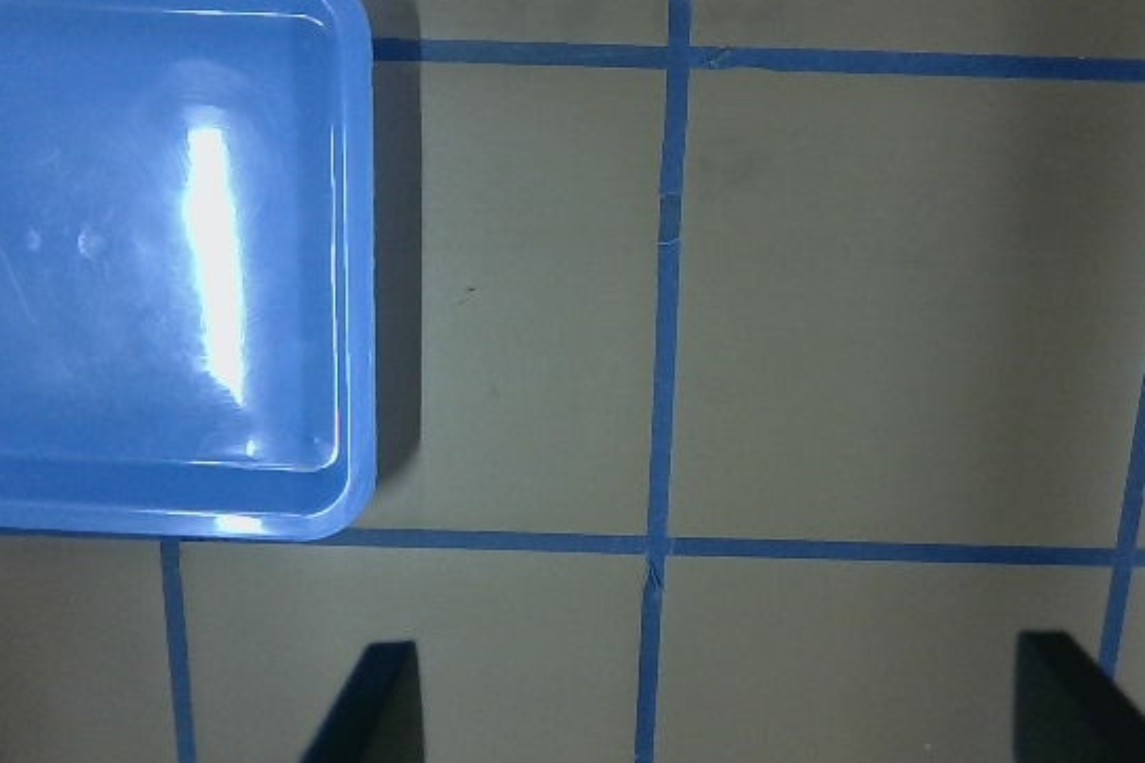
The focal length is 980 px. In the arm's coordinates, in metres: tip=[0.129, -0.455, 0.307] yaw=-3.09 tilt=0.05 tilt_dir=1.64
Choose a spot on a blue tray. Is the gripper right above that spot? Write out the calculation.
Blue tray: at (167, 95)
Where the gripper would land: (665, 323)
Error right in the picture ~ -0.224 m
Error up in the picture ~ 0.111 m
Picture right, in the arm's axes = (cos(yaw), sin(yaw)) = (cos(-3.09), sin(-3.09)) = (-0.999, -0.052)
Picture up, in the arm's axes = (-sin(yaw), cos(yaw)) = (0.052, -0.999)
Move = error right * picture right + error up * picture up = -0.224 * (-0.999, -0.052) + 0.111 * (0.052, -0.999) = (0.230, -0.099) m
New position = tip + move = (0.129, -0.455) + (0.230, -0.099) = (0.359, -0.554) m
Length of the move = sqrt(0.230**2 + (-0.099)**2) = 0.250 m
Lined up (within 0.02 m)? 0.250 >= 0.02, so no
